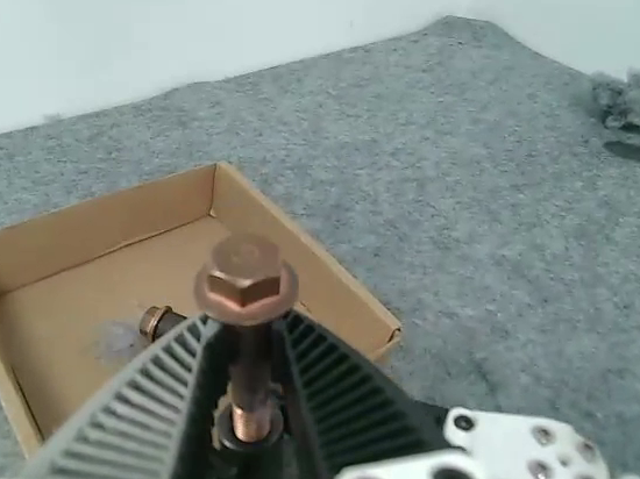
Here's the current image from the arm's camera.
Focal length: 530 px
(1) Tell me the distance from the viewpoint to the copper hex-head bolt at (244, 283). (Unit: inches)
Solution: roughly 4.1 inches
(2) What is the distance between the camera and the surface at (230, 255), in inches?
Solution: roughly 4.3 inches
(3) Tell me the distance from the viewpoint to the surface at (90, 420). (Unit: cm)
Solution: roughly 8.6 centimeters
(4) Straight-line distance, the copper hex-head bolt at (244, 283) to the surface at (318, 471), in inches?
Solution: roughly 1.5 inches
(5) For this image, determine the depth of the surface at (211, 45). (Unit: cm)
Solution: roughly 53.1 centimeters
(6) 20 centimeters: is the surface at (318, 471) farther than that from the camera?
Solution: no
